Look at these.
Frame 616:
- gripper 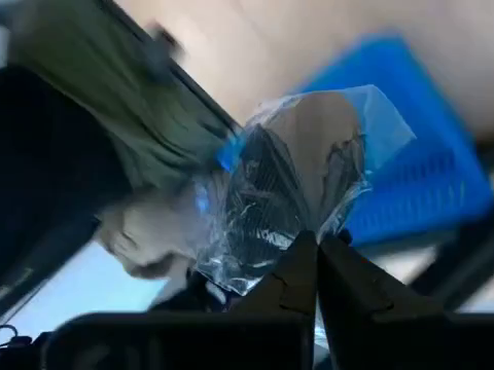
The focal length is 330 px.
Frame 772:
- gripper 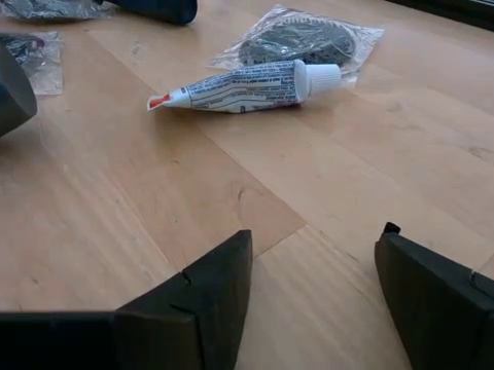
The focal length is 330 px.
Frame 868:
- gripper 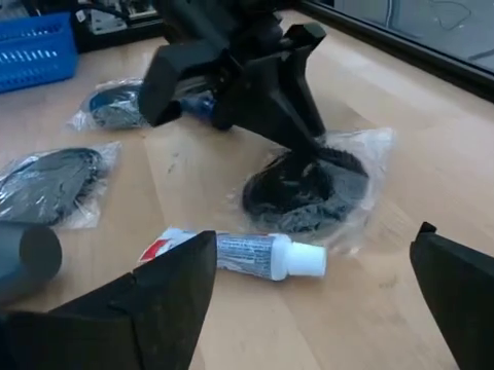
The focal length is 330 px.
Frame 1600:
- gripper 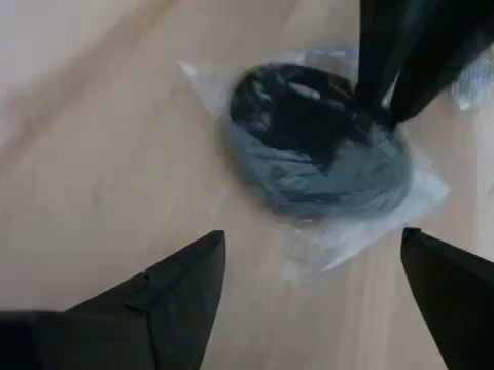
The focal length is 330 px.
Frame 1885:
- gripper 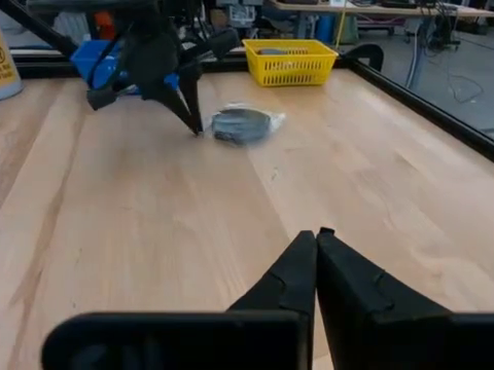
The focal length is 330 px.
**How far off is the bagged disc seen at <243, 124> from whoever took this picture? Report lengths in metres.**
0.451

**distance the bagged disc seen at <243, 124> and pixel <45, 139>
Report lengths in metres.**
0.231

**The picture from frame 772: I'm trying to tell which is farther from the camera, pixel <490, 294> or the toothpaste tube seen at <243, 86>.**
toothpaste tube seen at <243, 86>

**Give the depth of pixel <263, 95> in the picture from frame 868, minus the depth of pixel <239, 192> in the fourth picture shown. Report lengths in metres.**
0.097

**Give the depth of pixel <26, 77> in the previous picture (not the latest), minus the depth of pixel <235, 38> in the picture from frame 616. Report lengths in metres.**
-0.142

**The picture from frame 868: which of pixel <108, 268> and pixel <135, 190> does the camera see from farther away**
pixel <135, 190>

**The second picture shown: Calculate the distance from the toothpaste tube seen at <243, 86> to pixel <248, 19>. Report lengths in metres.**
0.146

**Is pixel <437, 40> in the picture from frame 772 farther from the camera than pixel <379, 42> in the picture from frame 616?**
yep

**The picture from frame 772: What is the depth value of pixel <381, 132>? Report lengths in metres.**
0.165

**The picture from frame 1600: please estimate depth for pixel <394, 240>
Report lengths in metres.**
0.138

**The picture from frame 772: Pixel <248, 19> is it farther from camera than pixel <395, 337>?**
yep

